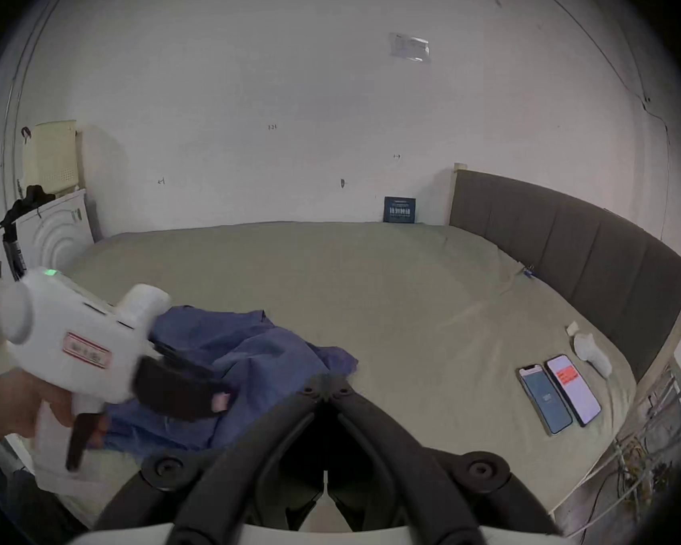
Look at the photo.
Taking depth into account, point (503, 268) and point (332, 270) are 53.6 centimetres apart.
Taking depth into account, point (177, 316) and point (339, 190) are 94.2 centimetres apart.
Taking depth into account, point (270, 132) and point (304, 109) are 19.3 centimetres apart.
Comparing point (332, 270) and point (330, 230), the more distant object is point (330, 230).
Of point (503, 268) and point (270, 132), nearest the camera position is point (503, 268).
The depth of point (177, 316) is 33.7 centimetres.
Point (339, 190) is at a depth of 109.0 centimetres.
